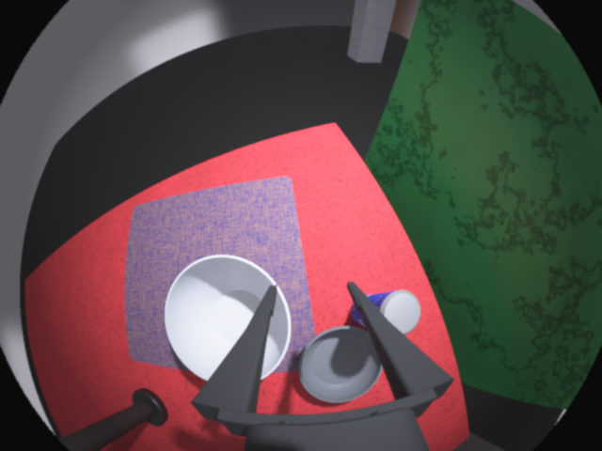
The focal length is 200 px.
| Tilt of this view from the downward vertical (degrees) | 21 |
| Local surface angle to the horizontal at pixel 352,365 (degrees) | 0 |
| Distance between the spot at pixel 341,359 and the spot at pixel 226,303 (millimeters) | 212 |
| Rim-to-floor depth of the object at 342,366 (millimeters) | 32 |
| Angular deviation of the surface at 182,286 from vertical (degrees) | 9 |
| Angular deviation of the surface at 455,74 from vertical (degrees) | 0 |
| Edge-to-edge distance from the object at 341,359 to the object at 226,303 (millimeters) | 35 |
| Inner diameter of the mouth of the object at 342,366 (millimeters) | 123 |
